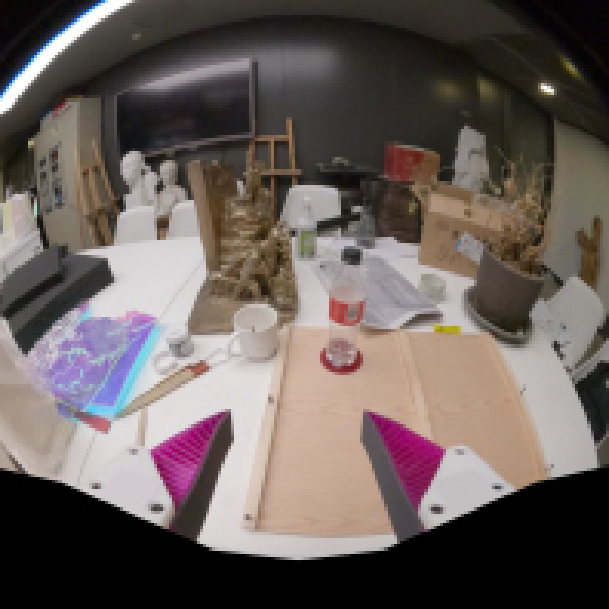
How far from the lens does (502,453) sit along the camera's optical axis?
0.330m

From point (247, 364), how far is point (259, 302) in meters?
0.158

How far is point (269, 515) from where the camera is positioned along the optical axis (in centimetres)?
28.9

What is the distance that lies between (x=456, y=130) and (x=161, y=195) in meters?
2.957

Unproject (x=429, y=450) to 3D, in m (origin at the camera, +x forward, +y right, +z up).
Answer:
(0.099, 0.057, -0.065)

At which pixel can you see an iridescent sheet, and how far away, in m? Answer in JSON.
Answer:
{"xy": [93, 361], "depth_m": 0.466}

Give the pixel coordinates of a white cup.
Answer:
(256, 330)

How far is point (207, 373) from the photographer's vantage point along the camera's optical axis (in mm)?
515

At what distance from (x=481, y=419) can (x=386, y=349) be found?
0.271m

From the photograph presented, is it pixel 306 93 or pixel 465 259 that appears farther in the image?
pixel 306 93

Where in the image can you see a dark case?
[47,296]

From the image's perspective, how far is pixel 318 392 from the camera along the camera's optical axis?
1.583ft

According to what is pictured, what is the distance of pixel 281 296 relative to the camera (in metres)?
0.635

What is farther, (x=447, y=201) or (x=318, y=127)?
(x=318, y=127)

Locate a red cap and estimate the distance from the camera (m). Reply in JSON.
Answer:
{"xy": [327, 361], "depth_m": 0.544}

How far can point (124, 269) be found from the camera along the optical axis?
3.096 feet

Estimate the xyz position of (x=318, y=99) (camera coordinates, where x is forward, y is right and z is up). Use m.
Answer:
(1.855, 0.131, 1.819)

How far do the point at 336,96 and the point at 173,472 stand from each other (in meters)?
2.616

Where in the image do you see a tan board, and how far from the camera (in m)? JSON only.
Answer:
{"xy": [386, 404], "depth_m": 0.455}

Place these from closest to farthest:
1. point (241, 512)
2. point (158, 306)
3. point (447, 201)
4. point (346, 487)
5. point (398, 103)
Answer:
point (241, 512) < point (346, 487) < point (158, 306) < point (447, 201) < point (398, 103)

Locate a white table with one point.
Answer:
(558, 429)

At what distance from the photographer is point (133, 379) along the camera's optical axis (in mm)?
470

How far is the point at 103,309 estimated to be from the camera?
0.702m
